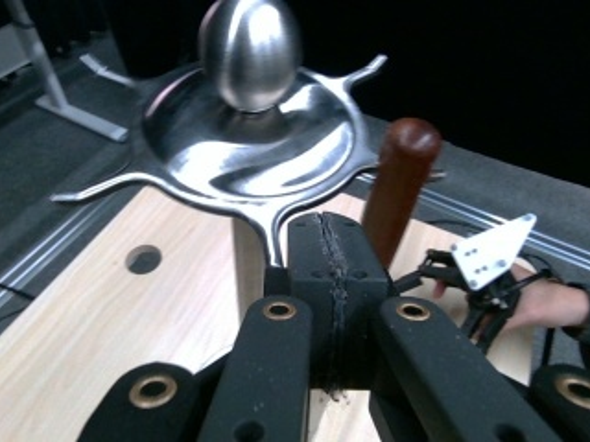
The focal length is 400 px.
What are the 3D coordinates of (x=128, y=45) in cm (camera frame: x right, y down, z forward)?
(-60.7, -64.0, 143.4)

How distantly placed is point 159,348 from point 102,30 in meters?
2.34

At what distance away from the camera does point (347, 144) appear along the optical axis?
0.451 feet

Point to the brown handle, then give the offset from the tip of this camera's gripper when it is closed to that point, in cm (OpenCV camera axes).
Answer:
[397, 185], offset (2.7, -1.9, 2.0)

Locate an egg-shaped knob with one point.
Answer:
(251, 56)

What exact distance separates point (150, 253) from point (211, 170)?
480 mm

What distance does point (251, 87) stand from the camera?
11.7cm

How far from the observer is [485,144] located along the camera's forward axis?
142.7cm

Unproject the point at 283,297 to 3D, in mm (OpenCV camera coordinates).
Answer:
(-2, 14, 75)

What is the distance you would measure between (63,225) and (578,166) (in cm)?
176.2

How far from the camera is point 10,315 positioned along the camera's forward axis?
116.7 centimetres

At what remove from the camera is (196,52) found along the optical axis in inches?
61.07

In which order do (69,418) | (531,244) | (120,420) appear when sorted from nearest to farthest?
(120,420) < (69,418) < (531,244)

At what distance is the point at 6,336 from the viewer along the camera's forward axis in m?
0.48

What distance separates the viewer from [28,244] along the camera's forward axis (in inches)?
52.21

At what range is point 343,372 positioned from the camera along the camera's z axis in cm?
8.4

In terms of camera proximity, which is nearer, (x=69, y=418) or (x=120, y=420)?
(x=120, y=420)

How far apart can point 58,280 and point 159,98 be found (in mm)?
491
